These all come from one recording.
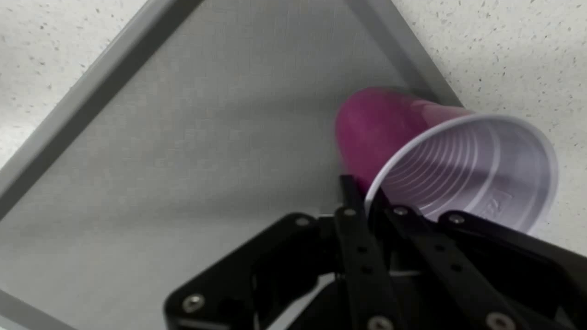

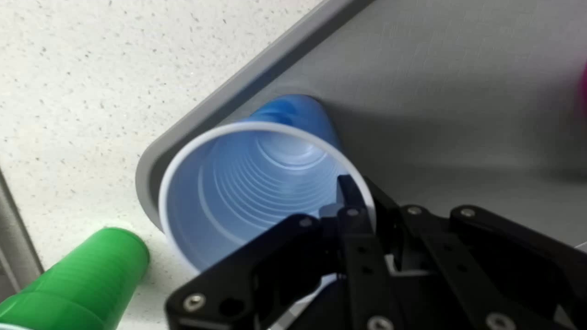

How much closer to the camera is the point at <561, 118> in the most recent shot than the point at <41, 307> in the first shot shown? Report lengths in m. 0.077 m
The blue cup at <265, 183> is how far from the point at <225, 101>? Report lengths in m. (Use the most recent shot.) 0.065 m
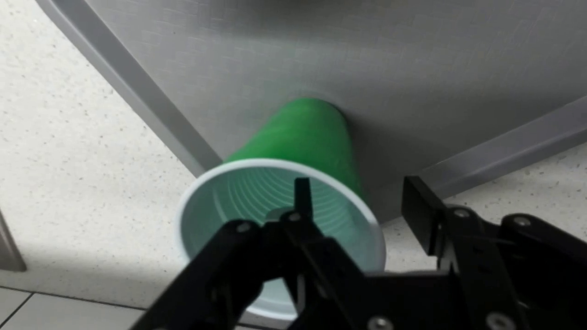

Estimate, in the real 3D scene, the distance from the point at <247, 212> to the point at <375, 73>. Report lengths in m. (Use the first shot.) 0.154 m
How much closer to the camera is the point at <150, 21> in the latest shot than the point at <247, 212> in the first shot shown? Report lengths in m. 0.068 m
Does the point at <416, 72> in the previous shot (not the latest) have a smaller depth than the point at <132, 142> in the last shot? yes
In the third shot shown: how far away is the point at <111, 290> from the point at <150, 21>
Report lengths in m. 0.311 m
